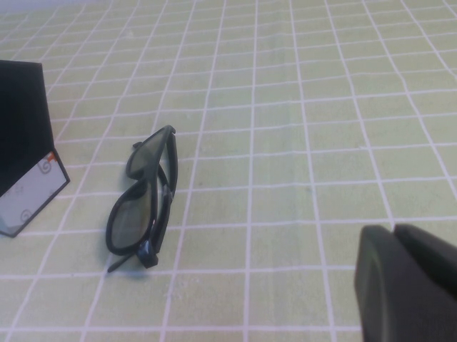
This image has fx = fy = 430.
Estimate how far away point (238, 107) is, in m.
0.422
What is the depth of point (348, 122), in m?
0.378
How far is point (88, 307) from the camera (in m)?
0.273
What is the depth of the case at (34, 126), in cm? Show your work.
True size ≈ 11.9 cm
Endpoints: (34, 63), (34, 216)
Apparent size = 216 − 63 = 153 px
Distance from the camera = focal length × true size ÷ apparent size = 430 × 11.9 ÷ 153 = 33.4 cm
